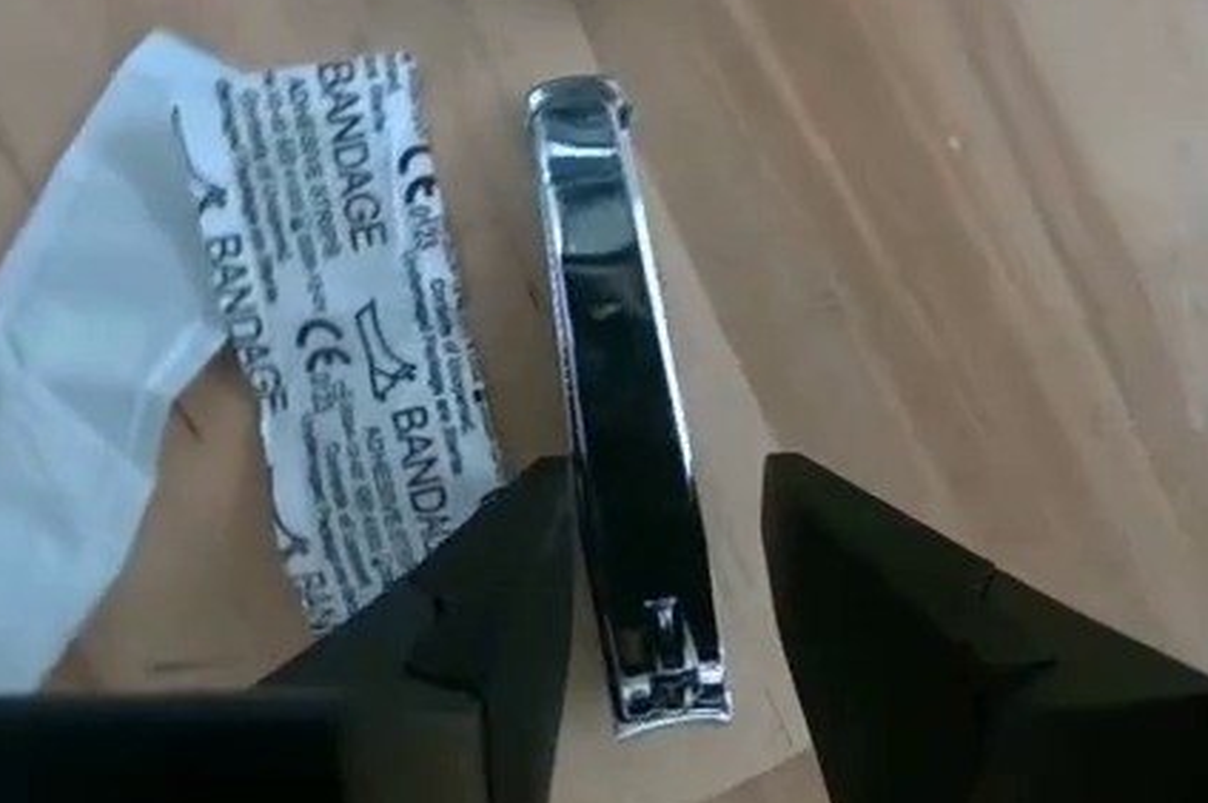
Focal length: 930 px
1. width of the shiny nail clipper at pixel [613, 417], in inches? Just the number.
0.5
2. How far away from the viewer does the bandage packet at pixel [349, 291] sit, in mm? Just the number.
112
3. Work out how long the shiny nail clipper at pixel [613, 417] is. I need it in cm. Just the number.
7.8
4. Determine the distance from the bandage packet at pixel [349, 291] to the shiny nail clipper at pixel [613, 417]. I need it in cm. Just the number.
3.5
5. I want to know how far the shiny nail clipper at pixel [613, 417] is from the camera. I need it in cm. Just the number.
11.0
